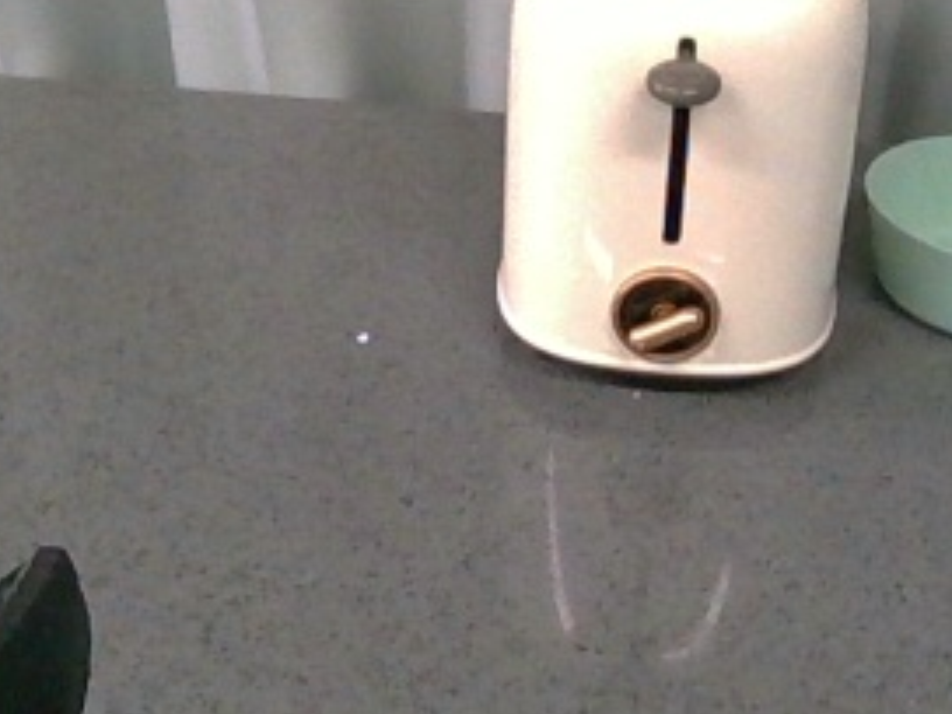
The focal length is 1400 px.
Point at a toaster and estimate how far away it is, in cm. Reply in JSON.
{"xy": [684, 75], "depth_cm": 45.1}
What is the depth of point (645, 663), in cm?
42.5
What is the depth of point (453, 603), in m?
0.447
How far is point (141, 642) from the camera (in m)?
0.431
